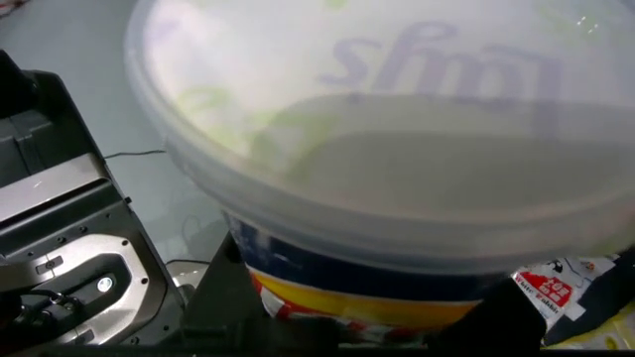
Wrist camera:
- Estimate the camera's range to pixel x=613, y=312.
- Around 24.4 in.
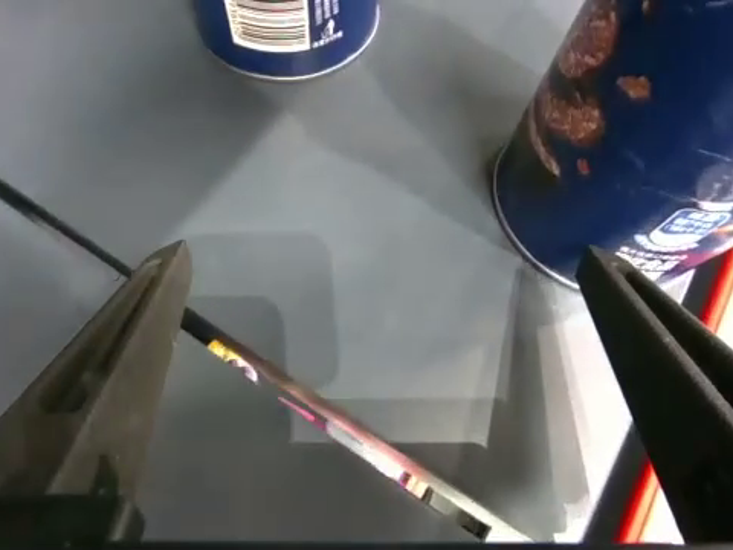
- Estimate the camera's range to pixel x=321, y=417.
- Around 5.2 in.
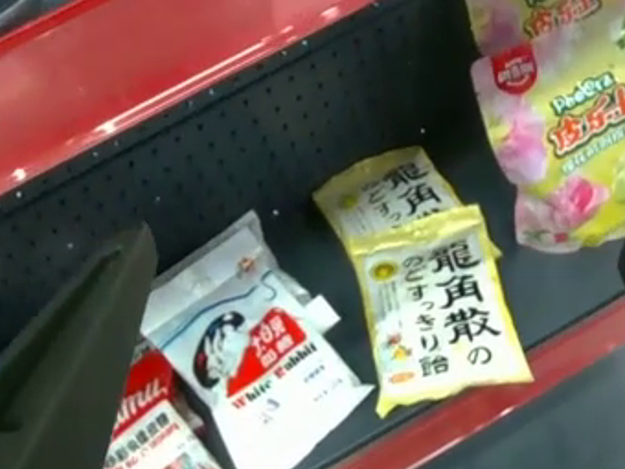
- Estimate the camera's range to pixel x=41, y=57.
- Around 7.6 in.
